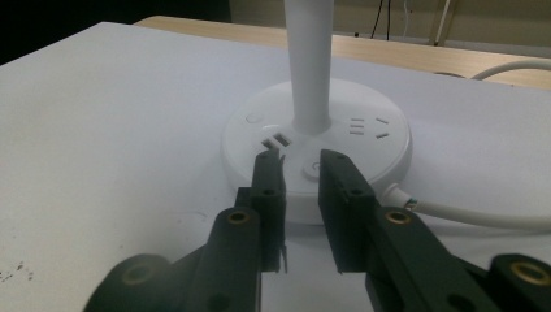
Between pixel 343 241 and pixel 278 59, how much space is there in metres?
0.267

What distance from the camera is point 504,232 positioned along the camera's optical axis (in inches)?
5.59

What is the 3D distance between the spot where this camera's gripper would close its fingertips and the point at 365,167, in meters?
0.049

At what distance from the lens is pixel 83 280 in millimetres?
149

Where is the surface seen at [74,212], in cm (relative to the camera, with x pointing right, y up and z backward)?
(-13.1, -3.7, -18.4)

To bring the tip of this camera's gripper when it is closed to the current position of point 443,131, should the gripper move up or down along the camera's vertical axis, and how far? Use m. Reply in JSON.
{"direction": "up", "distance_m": 0.023}

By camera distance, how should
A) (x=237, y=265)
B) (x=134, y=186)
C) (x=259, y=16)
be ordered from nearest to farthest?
(x=237, y=265), (x=134, y=186), (x=259, y=16)

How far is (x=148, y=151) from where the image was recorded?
22.1cm

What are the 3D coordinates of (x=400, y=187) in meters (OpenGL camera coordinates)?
(0.076, -0.019, -0.169)

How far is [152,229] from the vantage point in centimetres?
16.8

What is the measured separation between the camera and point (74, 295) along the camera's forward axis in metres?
0.144

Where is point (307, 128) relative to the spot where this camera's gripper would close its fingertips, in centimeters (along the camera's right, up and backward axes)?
(1.0, 2.3, -5.3)

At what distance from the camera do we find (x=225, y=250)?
62 millimetres

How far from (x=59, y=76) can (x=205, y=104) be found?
0.749 ft

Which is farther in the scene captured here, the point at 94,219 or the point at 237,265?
the point at 94,219

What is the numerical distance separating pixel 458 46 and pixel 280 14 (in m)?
0.838

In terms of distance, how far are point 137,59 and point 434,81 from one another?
1.110 feet

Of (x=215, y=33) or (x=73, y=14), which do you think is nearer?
(x=215, y=33)

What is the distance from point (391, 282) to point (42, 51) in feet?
1.789

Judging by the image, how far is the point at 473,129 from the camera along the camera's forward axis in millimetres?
198

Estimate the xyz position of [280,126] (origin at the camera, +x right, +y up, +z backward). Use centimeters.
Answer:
(0.3, 1.8, -17.5)

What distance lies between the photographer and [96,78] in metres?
0.329

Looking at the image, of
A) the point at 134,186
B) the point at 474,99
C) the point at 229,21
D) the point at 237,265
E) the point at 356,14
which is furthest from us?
the point at 356,14

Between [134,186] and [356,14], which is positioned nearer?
[134,186]

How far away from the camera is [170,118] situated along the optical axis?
0.822 ft

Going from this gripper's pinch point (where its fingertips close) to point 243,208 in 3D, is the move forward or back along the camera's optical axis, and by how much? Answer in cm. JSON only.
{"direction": "back", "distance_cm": 3.7}
